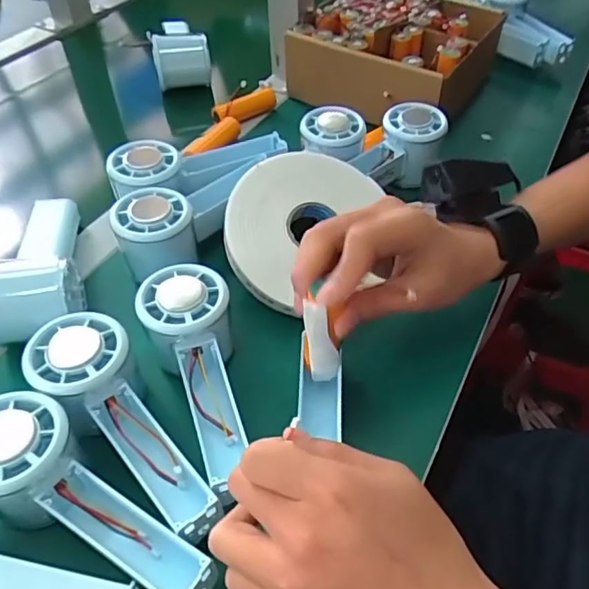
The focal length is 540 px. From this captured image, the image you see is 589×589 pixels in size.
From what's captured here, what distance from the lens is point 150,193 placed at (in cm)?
41.9

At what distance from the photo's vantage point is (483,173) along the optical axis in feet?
1.24

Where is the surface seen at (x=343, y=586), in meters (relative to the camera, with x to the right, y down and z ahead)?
(0.020, 0.119, 0.214)

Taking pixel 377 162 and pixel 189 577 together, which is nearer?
pixel 189 577

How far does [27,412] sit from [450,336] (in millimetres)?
281

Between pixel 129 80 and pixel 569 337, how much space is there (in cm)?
107.5

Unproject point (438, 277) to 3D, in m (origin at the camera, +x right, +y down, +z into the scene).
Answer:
(0.084, -0.010, 0.307)

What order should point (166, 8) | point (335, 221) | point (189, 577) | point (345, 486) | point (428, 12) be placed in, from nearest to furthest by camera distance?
point (345, 486) → point (189, 577) → point (335, 221) → point (428, 12) → point (166, 8)

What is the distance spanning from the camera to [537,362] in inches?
40.60

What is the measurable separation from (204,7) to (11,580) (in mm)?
1042

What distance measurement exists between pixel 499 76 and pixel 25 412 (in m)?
0.66

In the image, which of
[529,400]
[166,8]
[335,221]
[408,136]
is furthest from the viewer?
[529,400]

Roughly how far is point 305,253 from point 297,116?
0.35m

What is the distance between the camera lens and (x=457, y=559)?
226mm

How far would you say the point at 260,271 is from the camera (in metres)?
0.39

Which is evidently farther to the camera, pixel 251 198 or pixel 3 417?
pixel 251 198

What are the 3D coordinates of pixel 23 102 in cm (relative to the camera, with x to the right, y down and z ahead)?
(-94.5, -67.0, 198.7)

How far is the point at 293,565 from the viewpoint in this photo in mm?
220

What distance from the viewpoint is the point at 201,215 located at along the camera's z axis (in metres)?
0.43

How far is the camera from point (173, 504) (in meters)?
0.30

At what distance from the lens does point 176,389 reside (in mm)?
370
